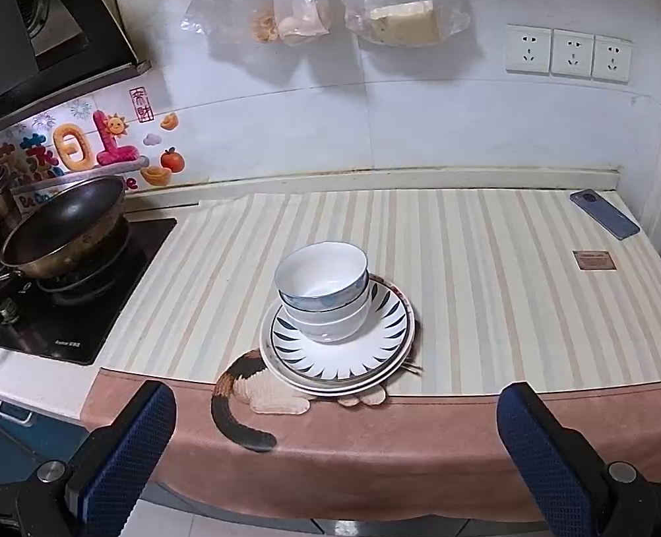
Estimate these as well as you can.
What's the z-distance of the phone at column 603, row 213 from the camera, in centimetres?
About 69.0 centimetres.
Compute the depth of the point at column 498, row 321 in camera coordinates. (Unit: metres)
I'd say 0.556 metres.
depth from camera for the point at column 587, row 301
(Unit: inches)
Close to 21.6 inches.
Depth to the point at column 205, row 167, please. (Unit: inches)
I'd estimate 35.1 inches.
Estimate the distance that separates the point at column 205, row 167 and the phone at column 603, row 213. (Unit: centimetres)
87.8 centimetres or so.
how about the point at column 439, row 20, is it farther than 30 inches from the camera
No
